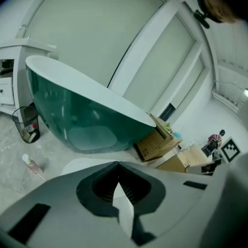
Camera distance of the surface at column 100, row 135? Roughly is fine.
48 centimeters
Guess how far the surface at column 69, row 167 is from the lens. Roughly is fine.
45 centimeters
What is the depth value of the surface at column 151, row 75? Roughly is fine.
113 centimeters
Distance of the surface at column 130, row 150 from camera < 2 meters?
yes
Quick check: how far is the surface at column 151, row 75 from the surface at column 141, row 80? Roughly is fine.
20 centimeters
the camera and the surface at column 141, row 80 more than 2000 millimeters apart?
no
